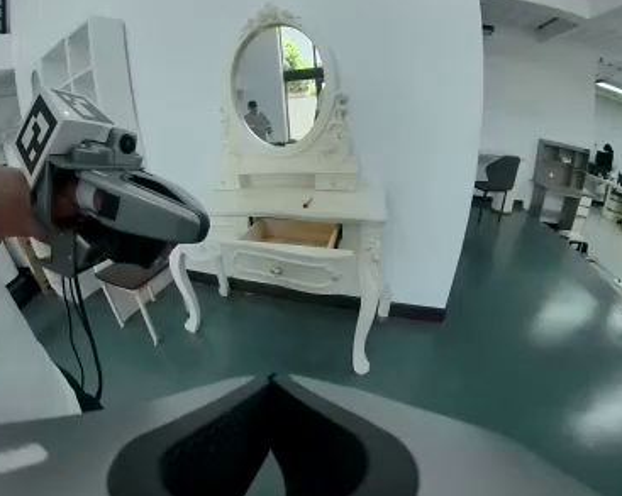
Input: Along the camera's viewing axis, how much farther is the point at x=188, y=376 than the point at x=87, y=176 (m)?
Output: 1.039
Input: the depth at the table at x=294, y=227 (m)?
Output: 1.033
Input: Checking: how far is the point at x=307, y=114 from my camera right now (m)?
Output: 1.212
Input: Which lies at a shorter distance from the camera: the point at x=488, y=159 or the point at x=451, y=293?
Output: point at x=451, y=293
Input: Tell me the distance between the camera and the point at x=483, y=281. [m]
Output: 1.830
